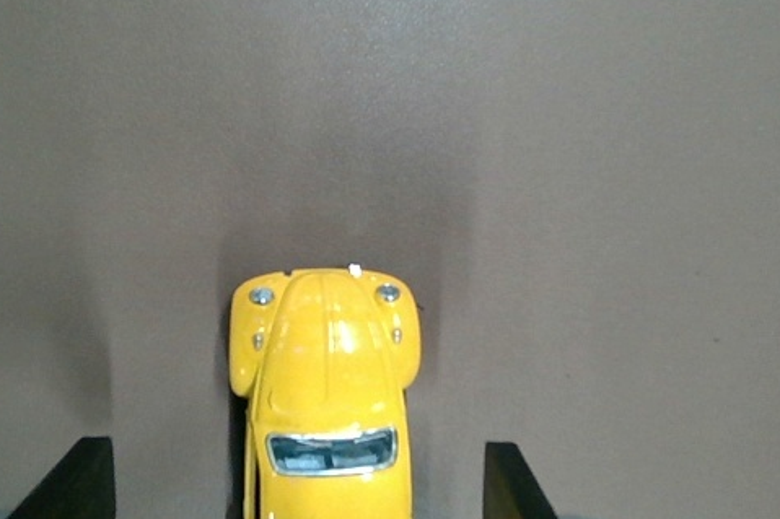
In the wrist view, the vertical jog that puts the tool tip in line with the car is 0.012 m up.
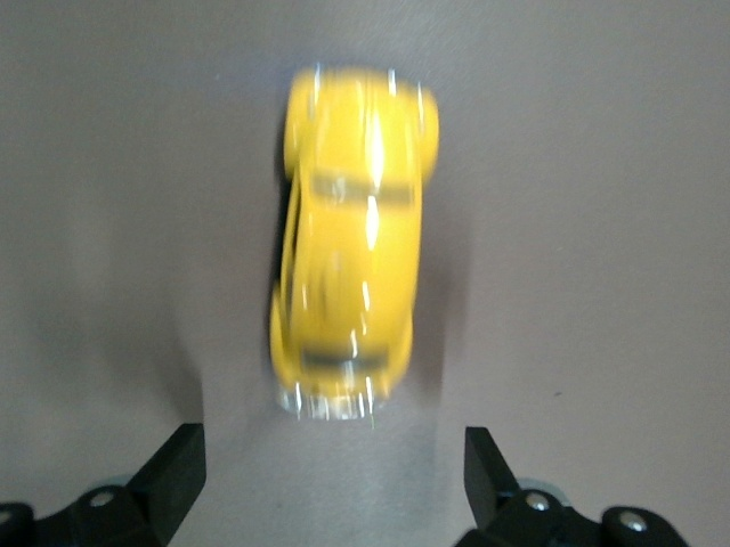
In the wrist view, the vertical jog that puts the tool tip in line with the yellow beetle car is 0.073 m up.
